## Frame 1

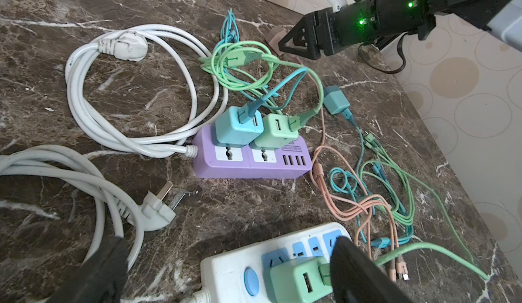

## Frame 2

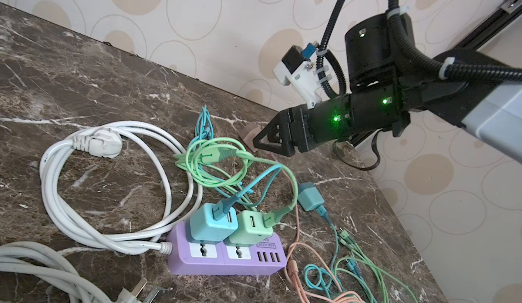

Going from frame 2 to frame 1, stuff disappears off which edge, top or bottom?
top
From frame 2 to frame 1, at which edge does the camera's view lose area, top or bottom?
top
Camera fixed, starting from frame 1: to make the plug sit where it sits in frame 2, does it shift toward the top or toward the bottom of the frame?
toward the bottom
